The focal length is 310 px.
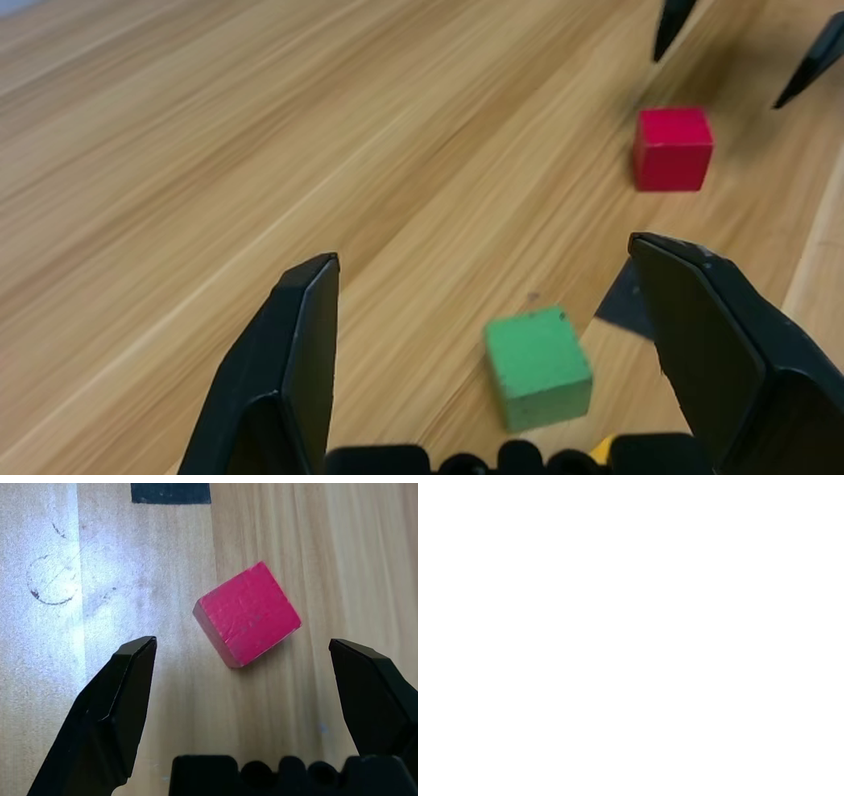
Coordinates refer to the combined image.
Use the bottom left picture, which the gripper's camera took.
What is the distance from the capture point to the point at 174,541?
186mm

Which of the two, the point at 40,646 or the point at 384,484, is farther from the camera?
the point at 384,484

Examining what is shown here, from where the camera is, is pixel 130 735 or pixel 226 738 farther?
pixel 226 738

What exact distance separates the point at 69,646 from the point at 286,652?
126 mm

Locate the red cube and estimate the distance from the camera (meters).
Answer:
(247, 614), 0.151 meters

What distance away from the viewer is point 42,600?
0.17 meters

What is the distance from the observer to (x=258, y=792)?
5.7 cm

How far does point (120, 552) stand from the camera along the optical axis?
0.18 m

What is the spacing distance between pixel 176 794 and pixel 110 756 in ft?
0.12

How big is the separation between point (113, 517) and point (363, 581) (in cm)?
16.2

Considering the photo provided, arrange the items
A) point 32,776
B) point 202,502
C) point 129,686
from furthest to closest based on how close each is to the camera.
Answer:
point 202,502
point 32,776
point 129,686

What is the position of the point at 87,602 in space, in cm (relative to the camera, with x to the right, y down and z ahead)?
(-7.0, -2.1, 17.6)

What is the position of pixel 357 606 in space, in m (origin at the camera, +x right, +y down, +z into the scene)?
(0.095, -0.021, 0.194)

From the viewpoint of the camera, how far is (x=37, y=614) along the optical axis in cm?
17.3

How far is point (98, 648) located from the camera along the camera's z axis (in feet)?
0.57

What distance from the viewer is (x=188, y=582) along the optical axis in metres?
0.18

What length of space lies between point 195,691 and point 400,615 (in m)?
0.14

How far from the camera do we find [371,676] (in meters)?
0.10
